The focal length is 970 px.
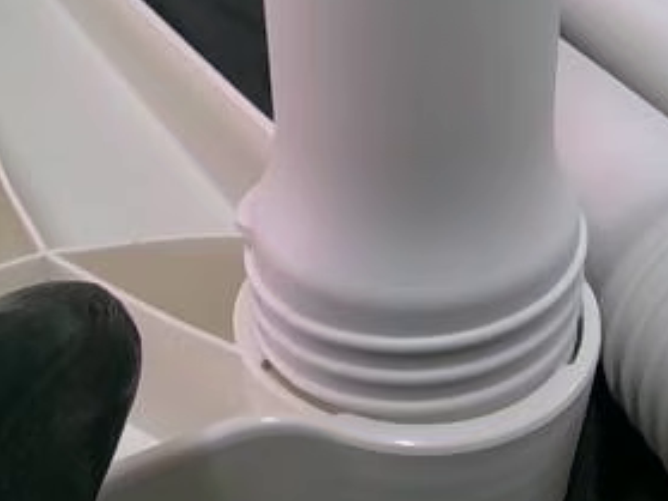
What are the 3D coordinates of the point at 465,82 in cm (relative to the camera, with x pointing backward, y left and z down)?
(-9.3, -1.3, -1.6)

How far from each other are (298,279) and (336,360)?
0.01 meters

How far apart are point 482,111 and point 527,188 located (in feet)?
0.04

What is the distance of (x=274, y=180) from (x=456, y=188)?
0.02m

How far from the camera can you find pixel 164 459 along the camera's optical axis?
0.365ft

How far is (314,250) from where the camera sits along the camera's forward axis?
10.6 cm

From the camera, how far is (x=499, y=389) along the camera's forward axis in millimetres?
109

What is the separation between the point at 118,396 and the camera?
88mm

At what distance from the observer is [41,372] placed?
78 mm

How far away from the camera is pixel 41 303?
0.293 ft

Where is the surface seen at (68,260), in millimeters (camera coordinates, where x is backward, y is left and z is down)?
(-146, 40, 1)

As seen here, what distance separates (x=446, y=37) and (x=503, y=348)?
0.119ft

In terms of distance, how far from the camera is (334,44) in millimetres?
93

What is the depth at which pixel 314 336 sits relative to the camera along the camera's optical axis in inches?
4.31

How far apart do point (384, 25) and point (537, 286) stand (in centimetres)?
3.5

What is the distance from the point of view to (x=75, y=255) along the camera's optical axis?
146 mm

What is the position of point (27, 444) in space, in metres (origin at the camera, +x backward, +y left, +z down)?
(-0.073, 0.023, 0.014)
